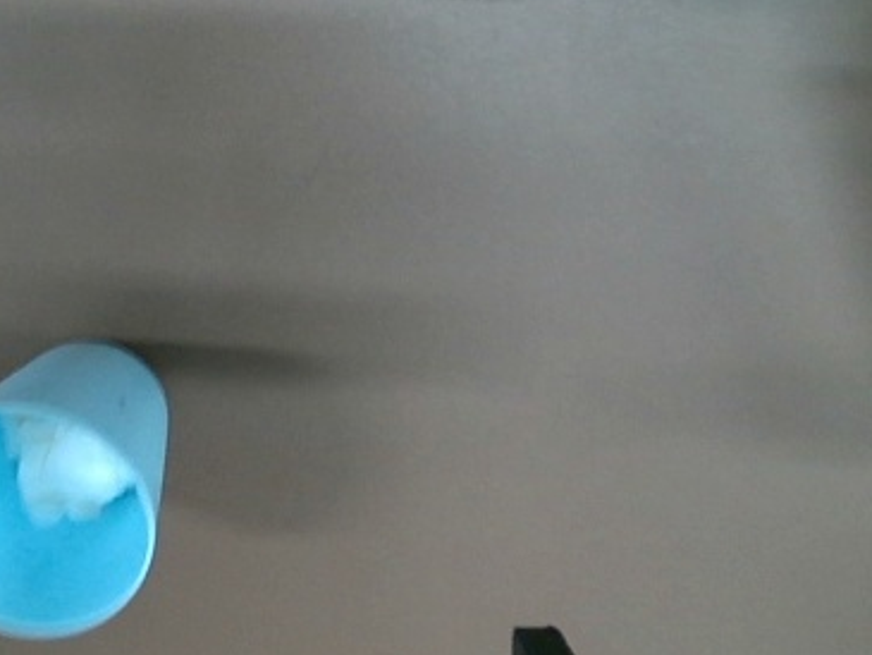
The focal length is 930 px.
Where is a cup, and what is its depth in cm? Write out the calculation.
Pixel: (29, 493)
Opposite edges: (11, 634), (47, 351)
Span in the image = √((47 - 11)² + (634 - 351)²) = 285 px
True span ≈ 9.2 cm
Depth = focal length × true span / span in the image = 930 × 9.2 / 285 = 30.0 cm
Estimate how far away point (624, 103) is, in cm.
30.3
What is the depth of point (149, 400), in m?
0.321
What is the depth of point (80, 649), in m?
0.382
